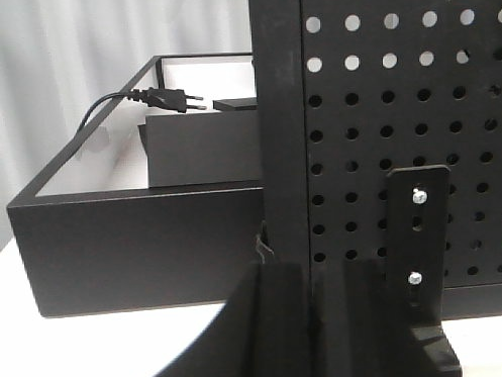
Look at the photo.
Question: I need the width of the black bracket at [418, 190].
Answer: 3 cm

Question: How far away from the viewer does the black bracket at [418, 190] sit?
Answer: 23 cm

